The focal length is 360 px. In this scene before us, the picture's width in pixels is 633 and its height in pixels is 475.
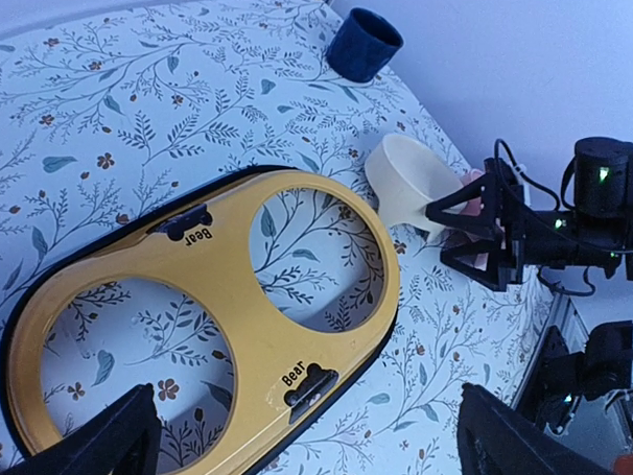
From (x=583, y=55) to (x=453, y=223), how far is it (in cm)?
36.9

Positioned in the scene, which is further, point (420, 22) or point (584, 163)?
point (420, 22)

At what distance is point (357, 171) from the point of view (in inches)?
16.23

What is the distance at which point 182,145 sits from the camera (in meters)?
0.32

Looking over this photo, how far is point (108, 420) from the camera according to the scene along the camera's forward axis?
6.8 centimetres

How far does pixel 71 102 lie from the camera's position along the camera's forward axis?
0.28 metres

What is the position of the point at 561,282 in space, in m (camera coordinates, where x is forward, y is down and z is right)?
(0.566, 0.087, 0.466)

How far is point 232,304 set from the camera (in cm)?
23.2

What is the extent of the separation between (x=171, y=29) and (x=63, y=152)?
0.23 m

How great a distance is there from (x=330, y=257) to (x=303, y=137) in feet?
0.48

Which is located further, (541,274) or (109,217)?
(541,274)

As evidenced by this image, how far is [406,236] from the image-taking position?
40.5 cm

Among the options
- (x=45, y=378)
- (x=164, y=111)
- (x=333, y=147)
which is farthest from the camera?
(x=333, y=147)

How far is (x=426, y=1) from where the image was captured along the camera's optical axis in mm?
503

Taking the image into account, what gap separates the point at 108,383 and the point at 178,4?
476 millimetres

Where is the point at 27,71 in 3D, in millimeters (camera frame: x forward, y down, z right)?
(260, -174, -304)

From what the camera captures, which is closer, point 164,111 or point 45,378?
point 45,378

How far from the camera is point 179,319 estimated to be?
253 mm

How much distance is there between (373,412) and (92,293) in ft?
0.84

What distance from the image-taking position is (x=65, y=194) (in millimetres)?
244

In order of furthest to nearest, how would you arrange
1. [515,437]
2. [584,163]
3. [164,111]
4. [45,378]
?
[164,111] → [584,163] → [45,378] → [515,437]

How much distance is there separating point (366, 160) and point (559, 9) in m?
0.39

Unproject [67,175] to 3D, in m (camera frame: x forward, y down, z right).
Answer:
(0.250, -0.052, -0.213)
